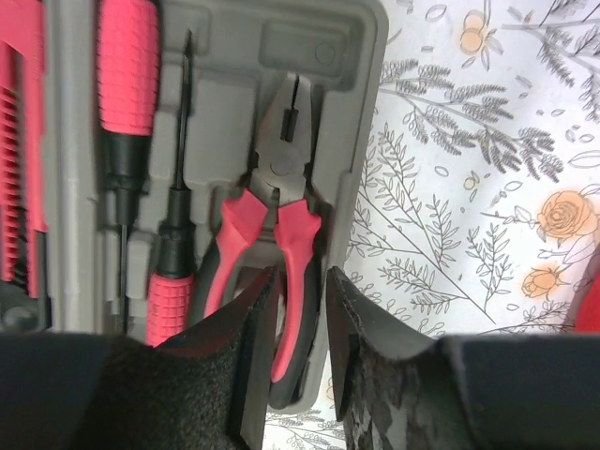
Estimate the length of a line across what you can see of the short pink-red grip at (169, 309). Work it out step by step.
Physical size ≈ 1.9 cm
Opposite edges: (147, 308), (187, 311)
Size in the image = √((187 - 147)² + (311 - 308)²) = 40 px
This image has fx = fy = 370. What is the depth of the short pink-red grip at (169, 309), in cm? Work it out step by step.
Distance = focal length × physical size / size in the image = 370 × 1.9 / 40 = 17.6 cm
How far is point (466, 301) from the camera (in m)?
0.206
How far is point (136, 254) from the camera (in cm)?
17.3
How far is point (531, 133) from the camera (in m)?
0.182
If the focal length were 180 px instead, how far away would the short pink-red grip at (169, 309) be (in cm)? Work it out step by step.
Distance = focal length × physical size / size in the image = 180 × 1.9 / 40 = 8.6 cm
